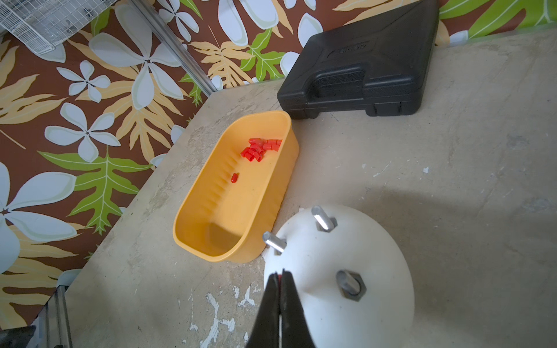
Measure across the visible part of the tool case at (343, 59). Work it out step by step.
Actual size ≈ 22.8 cm
Edges: (295, 61), (430, 57)
Size in pixels = √((430 − 295)² + (61 − 57)²) = 135 px
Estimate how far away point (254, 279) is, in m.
0.27
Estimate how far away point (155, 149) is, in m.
0.68
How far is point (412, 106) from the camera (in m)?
0.27
